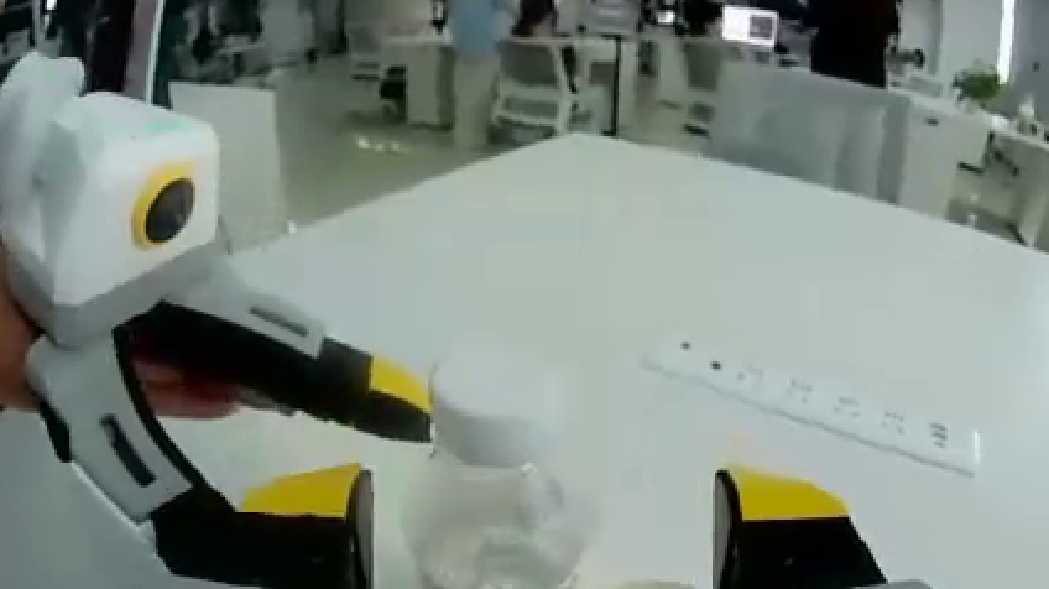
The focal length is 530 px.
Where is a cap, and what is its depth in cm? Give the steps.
Position in the image: (498, 404)
Opposite edges: (434, 403), (565, 403)
Apparent size = 565 - 434 = 131 px
Actual size: about 3.0 cm
Distance from the camera = focal length * actual size / apparent size = 530 * 3.0 / 131 = 12.1 cm
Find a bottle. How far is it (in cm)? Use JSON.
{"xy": [493, 528], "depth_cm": 12.2}
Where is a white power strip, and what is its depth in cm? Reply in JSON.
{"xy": [812, 402], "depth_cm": 34.4}
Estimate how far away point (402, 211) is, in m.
0.678
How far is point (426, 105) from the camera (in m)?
4.258
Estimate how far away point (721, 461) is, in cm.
30.0
